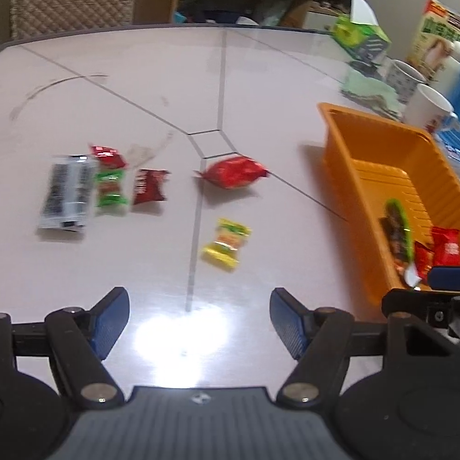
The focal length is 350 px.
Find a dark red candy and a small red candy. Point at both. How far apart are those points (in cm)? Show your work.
Dark red candy: at (149, 182), depth ≈ 34.3 cm
Small red candy: at (238, 171), depth ≈ 35.6 cm
Gap across the image ≈ 9.2 cm
Depth gap = 35.6 - 34.3 = 1.3 cm
Distance = sqrt(gap across the image^2 + depth gap^2) = sqrt(9.2^2 + 1.3^2) = 9.3 cm
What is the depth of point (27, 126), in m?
0.386
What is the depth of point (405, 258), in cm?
32.7
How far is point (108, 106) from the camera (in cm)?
43.4
